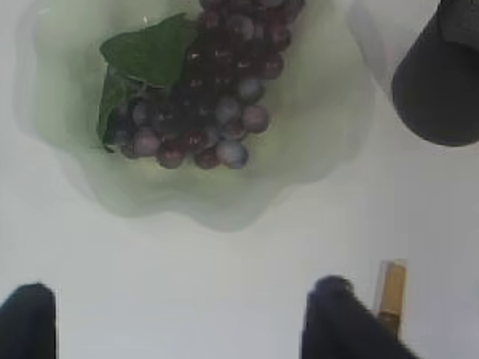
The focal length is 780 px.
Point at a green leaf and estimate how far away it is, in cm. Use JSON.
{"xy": [149, 53], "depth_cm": 51.5}
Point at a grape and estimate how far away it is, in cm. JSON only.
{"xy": [233, 155], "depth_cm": 51.8}
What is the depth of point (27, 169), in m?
0.55
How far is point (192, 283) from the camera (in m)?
0.52
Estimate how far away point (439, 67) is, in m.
0.49
